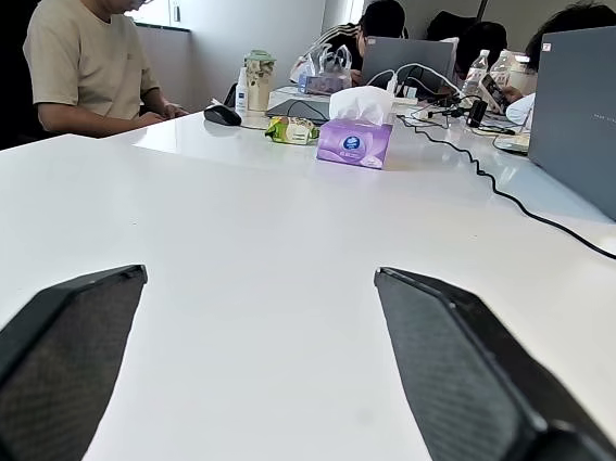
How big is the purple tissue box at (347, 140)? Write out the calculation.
Physical size ≈ 11.6 cm
Edge pixels: (319, 136), (387, 147)
Apparent size = √((387 − 319)² + (147 − 136)²) = 69 px
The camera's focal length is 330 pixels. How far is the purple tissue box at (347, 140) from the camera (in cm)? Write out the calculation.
Depth = focal length × physical size ÷ apparent size = 330 × 11.6 ÷ 69 = 55.5 cm
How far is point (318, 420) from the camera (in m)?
0.181
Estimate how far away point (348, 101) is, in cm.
57.5
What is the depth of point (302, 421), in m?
0.180
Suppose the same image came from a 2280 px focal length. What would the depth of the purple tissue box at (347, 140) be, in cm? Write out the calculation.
Depth = focal length × physical size ÷ apparent size = 2280 × 11.6 ÷ 69 = 383.3 cm
